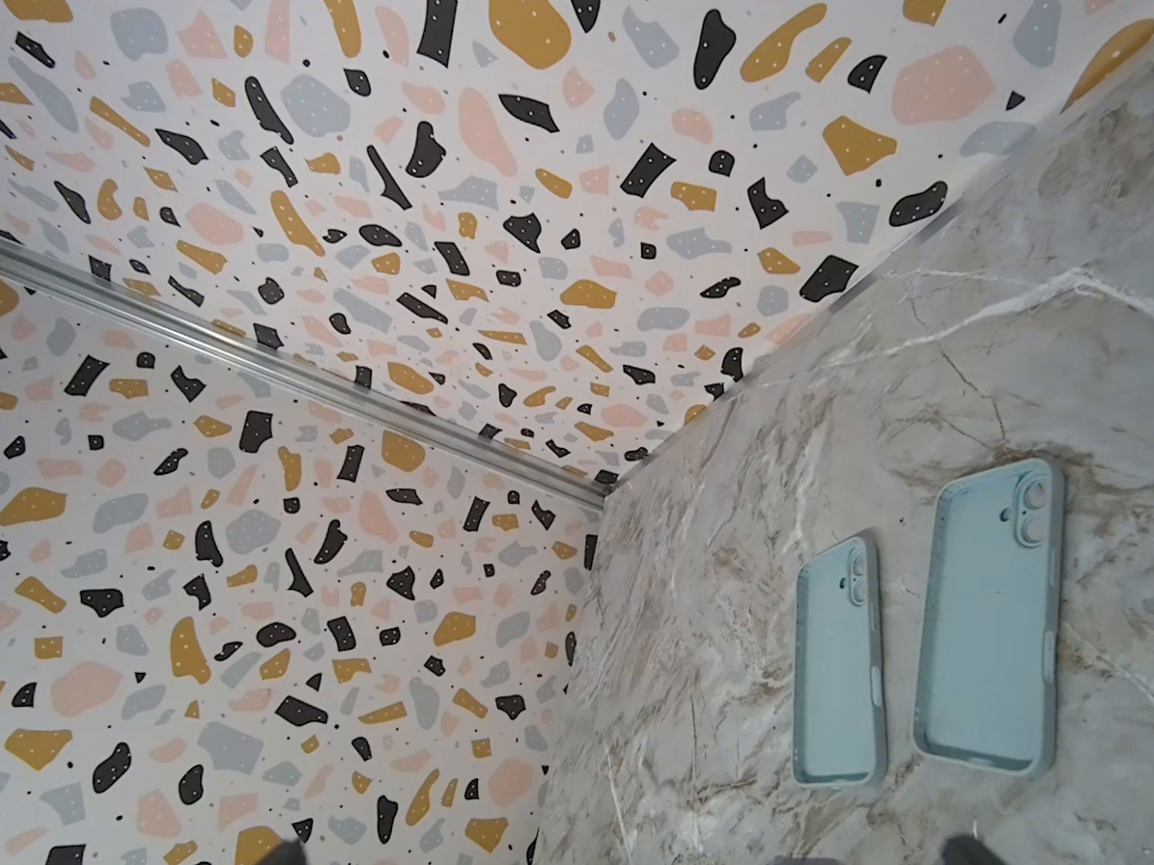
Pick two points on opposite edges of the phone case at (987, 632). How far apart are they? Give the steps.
Real size ≈ 15.1 cm
Edges: (982, 768), (994, 469)
Size in the image = √((994 − 982)² + (768 − 469)²) = 299 px
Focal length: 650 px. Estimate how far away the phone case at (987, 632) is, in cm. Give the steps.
Depth = focal length × real size ÷ size in the image = 650 × 15.1 ÷ 299 = 32.8 cm
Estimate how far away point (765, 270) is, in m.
0.614
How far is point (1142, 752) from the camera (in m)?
0.262
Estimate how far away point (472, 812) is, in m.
0.854
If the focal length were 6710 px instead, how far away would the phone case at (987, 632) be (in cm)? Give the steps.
Depth = focal length × real size ÷ size in the image = 6710 × 15.1 ÷ 299 = 338.9 cm
